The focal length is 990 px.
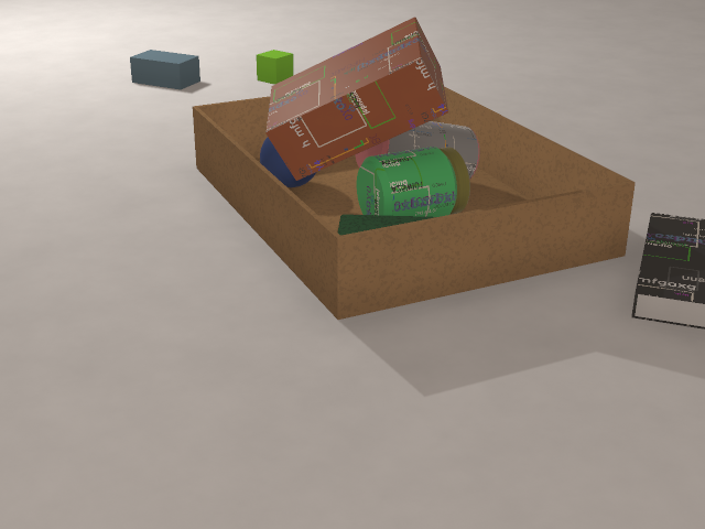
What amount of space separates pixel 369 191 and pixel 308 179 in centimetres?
12.5

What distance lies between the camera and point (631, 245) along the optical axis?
3.195 ft

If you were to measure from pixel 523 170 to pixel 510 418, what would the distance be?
1.394ft

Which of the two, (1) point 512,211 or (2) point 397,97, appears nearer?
(1) point 512,211

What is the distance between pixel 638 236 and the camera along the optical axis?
99.3 cm

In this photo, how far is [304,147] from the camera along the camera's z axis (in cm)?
97.1

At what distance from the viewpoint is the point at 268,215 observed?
3.126 feet

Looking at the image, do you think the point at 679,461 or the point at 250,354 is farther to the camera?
the point at 250,354

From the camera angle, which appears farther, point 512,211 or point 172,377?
point 512,211

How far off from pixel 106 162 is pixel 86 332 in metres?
0.411

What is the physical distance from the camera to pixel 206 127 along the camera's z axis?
3.580 ft

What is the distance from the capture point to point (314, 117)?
3.120 ft

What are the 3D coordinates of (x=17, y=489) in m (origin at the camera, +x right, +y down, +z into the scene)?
(-0.215, 0.145, 0.633)

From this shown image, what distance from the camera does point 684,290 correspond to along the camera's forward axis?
83.7cm

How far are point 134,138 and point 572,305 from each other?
642 mm

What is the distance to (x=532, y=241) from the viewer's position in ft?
2.935

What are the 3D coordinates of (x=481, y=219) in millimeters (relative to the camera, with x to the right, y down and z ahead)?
(111, -38, 860)
